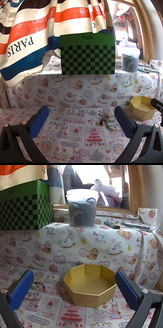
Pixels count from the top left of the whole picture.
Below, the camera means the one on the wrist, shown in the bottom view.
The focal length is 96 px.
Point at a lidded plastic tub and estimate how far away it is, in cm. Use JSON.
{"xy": [82, 209], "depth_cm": 24.2}
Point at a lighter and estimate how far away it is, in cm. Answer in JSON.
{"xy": [112, 225], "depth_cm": 26.0}
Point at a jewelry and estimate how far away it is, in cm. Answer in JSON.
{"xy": [43, 285], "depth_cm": 23.0}
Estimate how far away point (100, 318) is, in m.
0.135
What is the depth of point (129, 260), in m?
0.250
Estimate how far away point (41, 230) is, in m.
0.254
